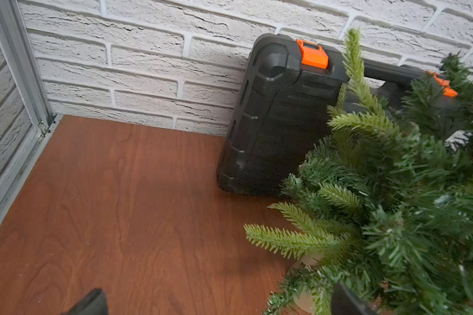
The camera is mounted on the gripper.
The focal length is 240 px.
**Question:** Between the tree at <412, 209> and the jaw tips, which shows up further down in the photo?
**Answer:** In the photo, the jaw tips appear further down.

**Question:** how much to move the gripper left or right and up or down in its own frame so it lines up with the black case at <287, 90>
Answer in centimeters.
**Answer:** Shift 8.8 centimeters to the right and 2.3 centimeters up.

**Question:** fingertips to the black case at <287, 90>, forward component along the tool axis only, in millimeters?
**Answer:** Looks like 253 millimeters.

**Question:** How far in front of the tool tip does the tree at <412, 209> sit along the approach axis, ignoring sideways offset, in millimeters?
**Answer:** Around 113 millimeters forward.

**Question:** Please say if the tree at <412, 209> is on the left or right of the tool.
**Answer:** It's right for the tree at <412, 209>.

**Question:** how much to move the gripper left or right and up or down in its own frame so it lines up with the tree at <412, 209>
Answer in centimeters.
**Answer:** Aligning the claw with the tree at <412, 209> in gripper coordinates takes 17.7 centimeters to the right and 4.9 centimeters down.

